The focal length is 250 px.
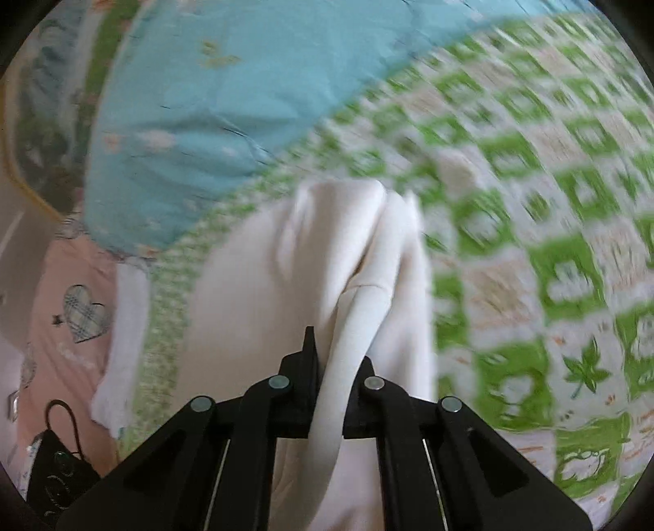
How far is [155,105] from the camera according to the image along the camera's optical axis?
27.8 centimetres

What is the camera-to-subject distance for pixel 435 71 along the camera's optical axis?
0.580ft

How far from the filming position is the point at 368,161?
213mm

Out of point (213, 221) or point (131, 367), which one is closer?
point (213, 221)

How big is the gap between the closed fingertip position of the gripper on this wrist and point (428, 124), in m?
0.19

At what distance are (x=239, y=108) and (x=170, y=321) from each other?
439mm

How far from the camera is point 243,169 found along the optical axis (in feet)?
1.28

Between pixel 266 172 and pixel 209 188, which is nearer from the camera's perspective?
pixel 266 172

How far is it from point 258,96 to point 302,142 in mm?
101

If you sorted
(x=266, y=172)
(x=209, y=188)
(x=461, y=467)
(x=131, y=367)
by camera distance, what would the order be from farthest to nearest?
(x=131, y=367) → (x=209, y=188) → (x=266, y=172) → (x=461, y=467)

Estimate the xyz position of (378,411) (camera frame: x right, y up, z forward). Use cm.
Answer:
(1.8, -4.6, 7.2)

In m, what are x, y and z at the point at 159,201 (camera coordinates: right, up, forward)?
(-0.371, 0.155, 0.468)

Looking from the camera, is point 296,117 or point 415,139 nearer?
point 415,139

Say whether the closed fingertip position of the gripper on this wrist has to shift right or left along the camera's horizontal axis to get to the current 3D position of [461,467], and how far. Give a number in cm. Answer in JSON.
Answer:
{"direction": "right", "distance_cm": 3.4}

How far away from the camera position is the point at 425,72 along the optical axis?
185mm

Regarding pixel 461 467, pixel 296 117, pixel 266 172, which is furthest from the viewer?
pixel 266 172

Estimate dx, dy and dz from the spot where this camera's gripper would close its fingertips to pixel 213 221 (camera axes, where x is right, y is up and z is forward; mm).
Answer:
(-206, 129, 304)

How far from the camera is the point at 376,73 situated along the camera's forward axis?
23.3cm

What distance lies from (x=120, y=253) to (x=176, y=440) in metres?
0.93

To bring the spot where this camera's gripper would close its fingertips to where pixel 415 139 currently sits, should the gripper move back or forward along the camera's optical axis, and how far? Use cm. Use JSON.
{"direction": "forward", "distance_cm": 5.3}

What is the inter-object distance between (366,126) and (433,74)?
0.10 meters

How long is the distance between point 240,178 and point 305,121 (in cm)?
16.0

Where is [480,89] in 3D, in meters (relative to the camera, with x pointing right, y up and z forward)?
(0.135, 0.157, 0.144)

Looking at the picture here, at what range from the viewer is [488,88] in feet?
0.45

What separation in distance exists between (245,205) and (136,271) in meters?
0.60

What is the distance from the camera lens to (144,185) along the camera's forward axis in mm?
420

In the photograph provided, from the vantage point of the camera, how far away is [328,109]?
0.909ft
